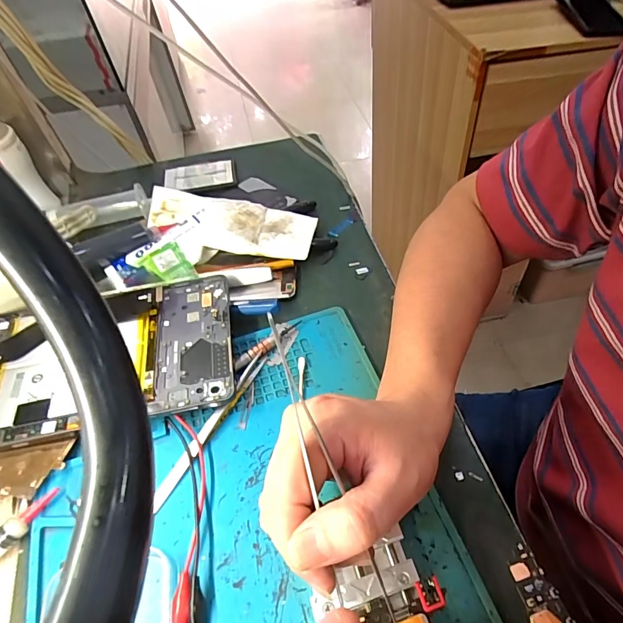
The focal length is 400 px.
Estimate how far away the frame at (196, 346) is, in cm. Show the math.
Edges: (184, 282), (192, 410)
Physical size: about 10.2 cm
Size in pixels = sqrt((192 - 184)^2 + (410 - 282)^2) = 128 px
Depth = focal length * physical size / size in pixels = 400 * 10.2 / 128 = 31.9 cm
